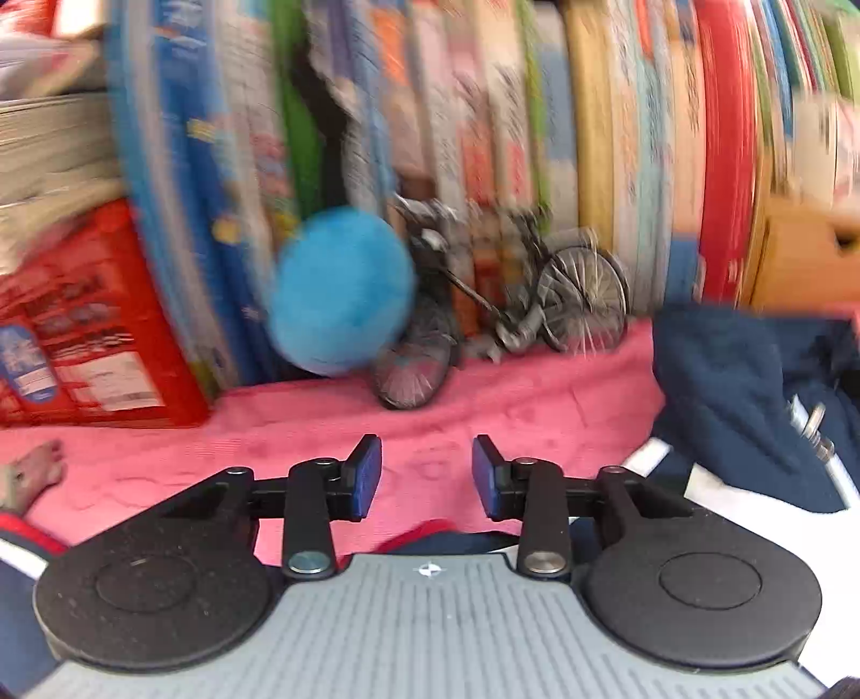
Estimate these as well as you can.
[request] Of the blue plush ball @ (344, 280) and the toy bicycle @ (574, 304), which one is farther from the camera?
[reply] the toy bicycle
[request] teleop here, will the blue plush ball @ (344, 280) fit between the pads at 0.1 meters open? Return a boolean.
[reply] true
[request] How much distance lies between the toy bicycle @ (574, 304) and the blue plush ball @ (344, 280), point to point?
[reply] approx. 13.0 centimeters
